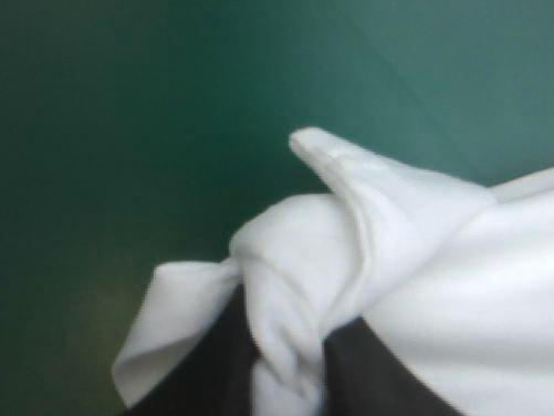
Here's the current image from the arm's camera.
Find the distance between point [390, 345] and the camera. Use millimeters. 126mm
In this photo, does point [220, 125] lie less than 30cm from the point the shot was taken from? yes
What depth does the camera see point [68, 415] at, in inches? 6.7in
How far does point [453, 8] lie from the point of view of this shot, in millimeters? 151mm
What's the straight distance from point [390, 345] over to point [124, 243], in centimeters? 8.4cm
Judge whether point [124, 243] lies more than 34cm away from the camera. no
